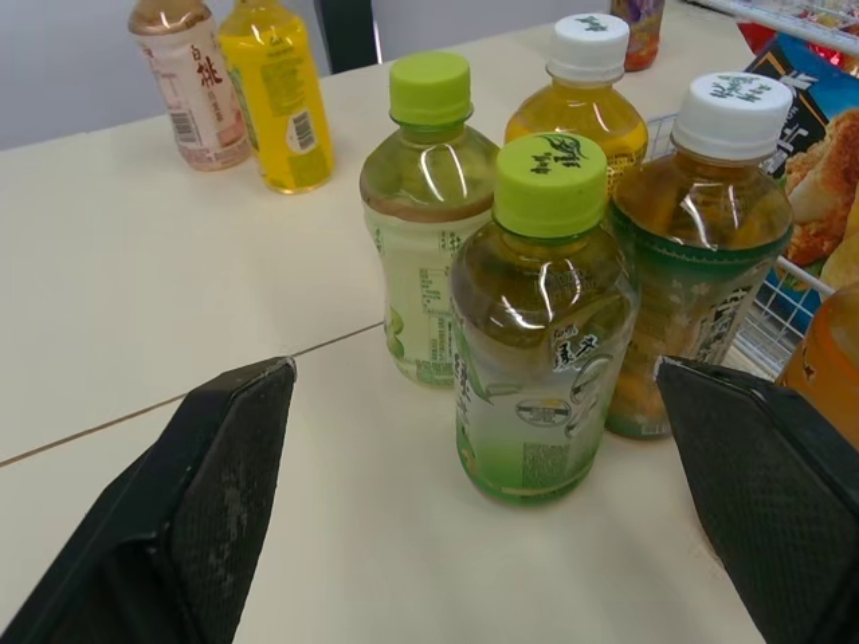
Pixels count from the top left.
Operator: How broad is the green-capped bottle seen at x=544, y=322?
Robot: 5.8cm
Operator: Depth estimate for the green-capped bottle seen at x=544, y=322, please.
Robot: 15.5cm
